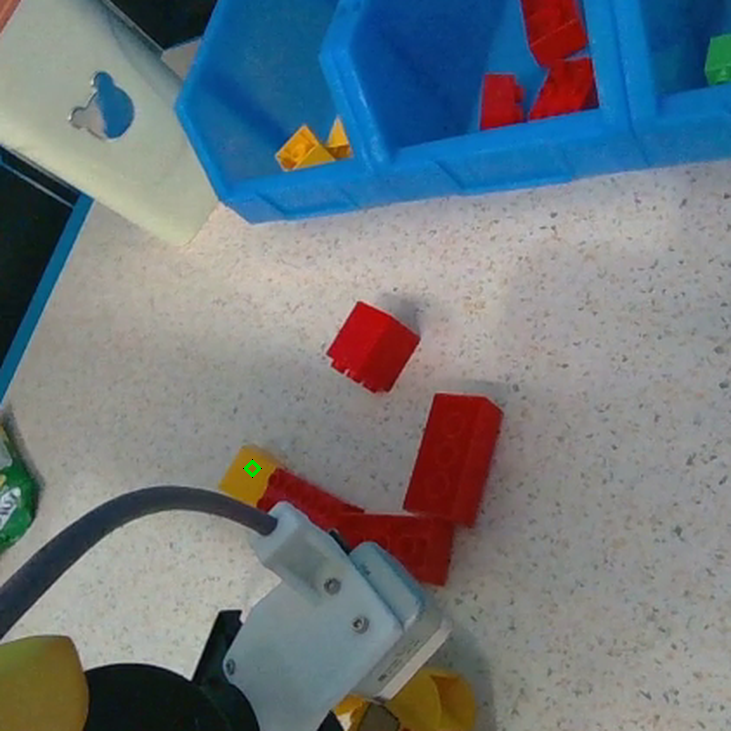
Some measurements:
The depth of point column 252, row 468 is 418 millimetres.
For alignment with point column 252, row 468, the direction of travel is left.
